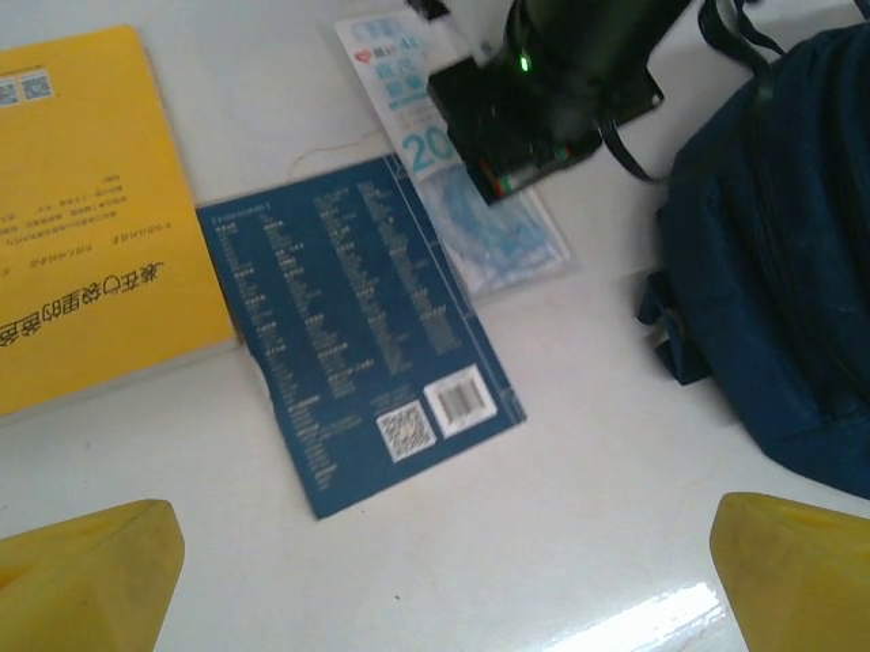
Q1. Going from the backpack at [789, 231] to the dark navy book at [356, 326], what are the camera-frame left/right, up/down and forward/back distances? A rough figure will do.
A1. left 234 millimetres, down 51 millimetres and forward 22 millimetres

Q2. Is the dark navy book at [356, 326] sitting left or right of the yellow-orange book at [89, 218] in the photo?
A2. right

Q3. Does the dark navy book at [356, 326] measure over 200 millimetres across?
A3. no

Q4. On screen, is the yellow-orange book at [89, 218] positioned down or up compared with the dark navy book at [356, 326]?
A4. up

